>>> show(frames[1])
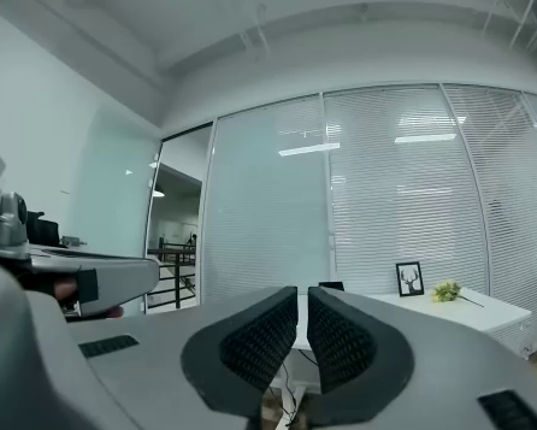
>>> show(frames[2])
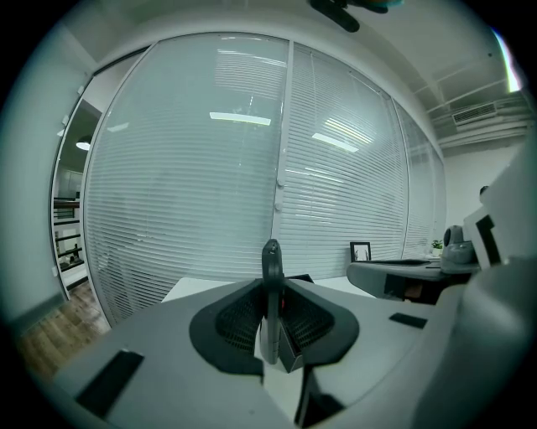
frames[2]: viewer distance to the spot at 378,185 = 2 ft
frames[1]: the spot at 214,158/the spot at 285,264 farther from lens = The spot at 214,158
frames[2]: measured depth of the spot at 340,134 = 2 ft
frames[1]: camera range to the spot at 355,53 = 4 ft
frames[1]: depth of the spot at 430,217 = 3 ft
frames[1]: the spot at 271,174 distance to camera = 5 ft
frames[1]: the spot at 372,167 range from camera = 4 ft
